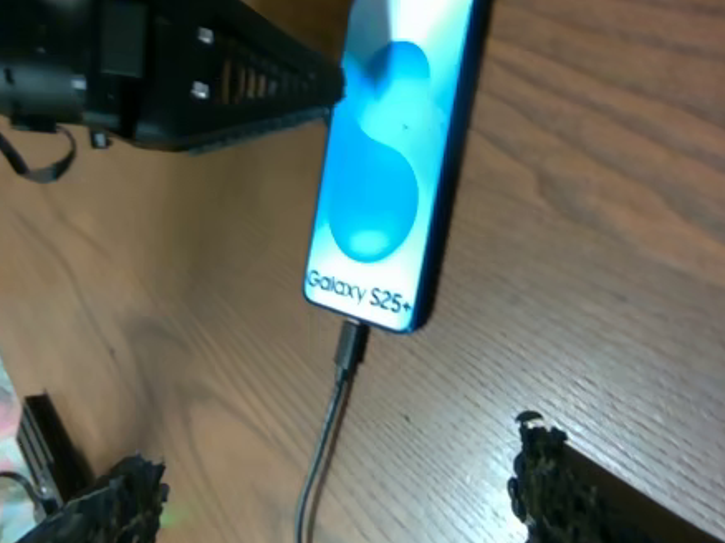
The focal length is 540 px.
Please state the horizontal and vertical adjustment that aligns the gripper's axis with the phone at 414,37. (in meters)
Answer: It's 0.042 meters to the right and 0.076 meters up in the gripper's frame.
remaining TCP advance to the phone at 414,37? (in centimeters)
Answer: The phone at 414,37 is 18.8 centimeters ahead.
